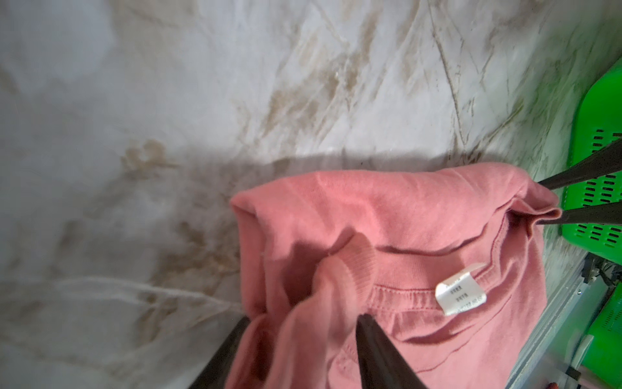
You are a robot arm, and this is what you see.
**Quick check: how far is the point at (270, 188) from the point at (361, 286)?
A: 2.2 inches
B: 4.1 inches**
A: 2.2 inches

**Quick check: how far is the point at (443, 63) from the point at (498, 147)?
A: 3.6 inches
B: 7.5 inches**
A: 3.6 inches

**Quick check: how far is the point at (125, 111) from the point at (263, 265)?
A: 1.2 inches
B: 0.6 inches
C: 2.5 inches**
C: 2.5 inches

